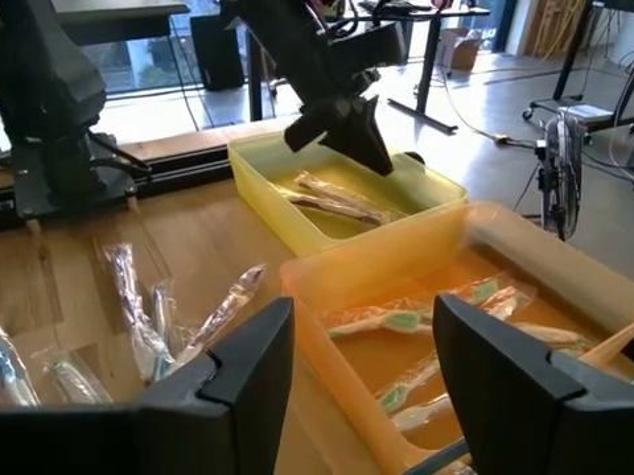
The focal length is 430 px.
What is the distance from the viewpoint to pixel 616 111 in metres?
2.98

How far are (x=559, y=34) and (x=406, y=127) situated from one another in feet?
10.48

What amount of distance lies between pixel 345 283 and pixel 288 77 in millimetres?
195

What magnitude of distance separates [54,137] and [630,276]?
2.12 m

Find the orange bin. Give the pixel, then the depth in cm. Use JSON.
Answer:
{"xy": [501, 255], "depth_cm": 45.1}

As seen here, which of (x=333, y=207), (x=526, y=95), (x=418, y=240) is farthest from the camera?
(x=526, y=95)

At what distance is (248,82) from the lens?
8.367 feet

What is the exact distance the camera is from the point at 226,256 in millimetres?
460

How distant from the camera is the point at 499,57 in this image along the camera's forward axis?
5003 millimetres

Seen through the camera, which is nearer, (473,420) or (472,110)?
(473,420)

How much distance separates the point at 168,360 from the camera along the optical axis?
32.5cm

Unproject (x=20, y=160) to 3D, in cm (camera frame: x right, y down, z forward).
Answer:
(-38.2, -10.0, 55.8)

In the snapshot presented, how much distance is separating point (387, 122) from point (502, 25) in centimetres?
285.8

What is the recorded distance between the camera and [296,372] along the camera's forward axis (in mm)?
341

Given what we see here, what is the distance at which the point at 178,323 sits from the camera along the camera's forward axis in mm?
375

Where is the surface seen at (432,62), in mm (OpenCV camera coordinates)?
(851, -1287, 3104)

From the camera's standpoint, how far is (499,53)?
5.06m

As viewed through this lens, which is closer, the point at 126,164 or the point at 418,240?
the point at 418,240
